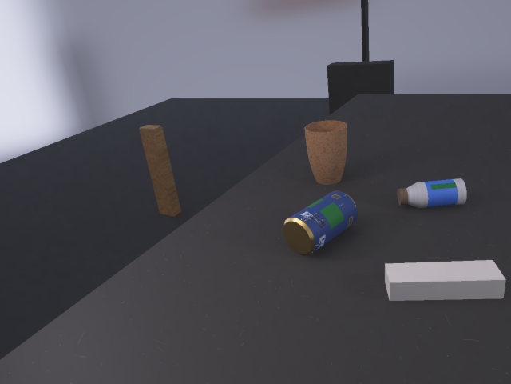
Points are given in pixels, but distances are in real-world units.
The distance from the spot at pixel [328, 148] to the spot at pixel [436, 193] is 22.5 centimetres.
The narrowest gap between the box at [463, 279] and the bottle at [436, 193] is 19.5 centimetres.
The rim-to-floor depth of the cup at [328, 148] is 11.5 centimetres.
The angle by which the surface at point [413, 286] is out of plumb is 2°.
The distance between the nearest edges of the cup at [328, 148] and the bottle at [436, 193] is 14.6 centimetres.
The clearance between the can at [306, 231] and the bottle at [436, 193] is 9.6 centimetres.
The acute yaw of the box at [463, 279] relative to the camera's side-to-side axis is 7°.
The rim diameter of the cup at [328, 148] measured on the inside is 8.3 centimetres.
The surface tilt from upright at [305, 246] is 0°.
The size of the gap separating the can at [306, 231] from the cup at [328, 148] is 14.3 centimetres.
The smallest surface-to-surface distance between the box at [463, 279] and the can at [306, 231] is 10.9 centimetres.
